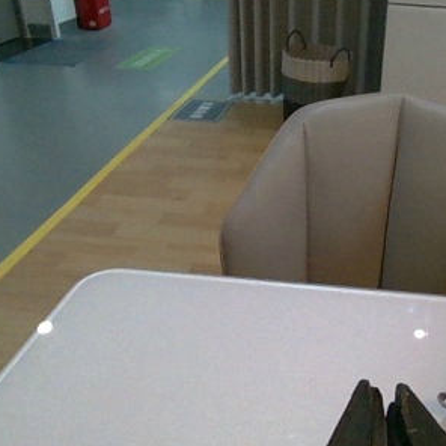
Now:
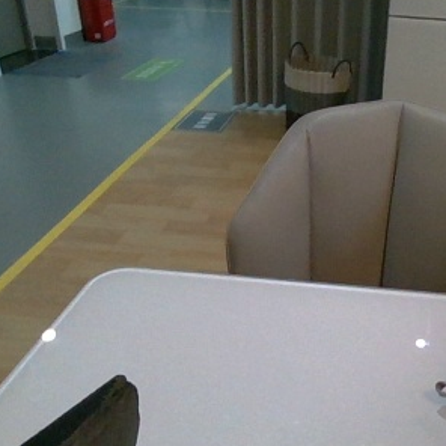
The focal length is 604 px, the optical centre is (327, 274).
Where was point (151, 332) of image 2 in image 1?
[141, 337]
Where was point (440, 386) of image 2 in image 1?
[443, 397]
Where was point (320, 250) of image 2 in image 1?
[317, 248]
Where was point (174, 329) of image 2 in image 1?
[164, 334]
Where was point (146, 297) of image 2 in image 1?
[136, 300]
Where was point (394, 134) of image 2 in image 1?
[394, 129]
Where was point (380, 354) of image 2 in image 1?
[380, 361]
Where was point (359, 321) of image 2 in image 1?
[357, 325]
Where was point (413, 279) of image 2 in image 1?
[414, 278]
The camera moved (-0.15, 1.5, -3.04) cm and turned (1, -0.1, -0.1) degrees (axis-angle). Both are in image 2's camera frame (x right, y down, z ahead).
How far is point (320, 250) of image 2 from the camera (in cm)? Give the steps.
Same point in image 1: (317, 248)
Lens distortion: small
Without the rotation = (317, 248) rotated by (-1, 0.1, 0.1) degrees = (318, 259)
Shift in y = 259 − 250 = 9 px, too small to triangulate
Estimated depth ≈ 91.3 cm
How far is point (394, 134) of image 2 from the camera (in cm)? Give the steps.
Same point in image 1: (394, 129)
Lens distortion: small
Without the rotation = (394, 129) rotated by (-1, 0.1, 0.1) degrees = (395, 140)
Shift in y = 140 − 134 = 6 px, too small to triangulate
Estimated depth ≈ 86.4 cm
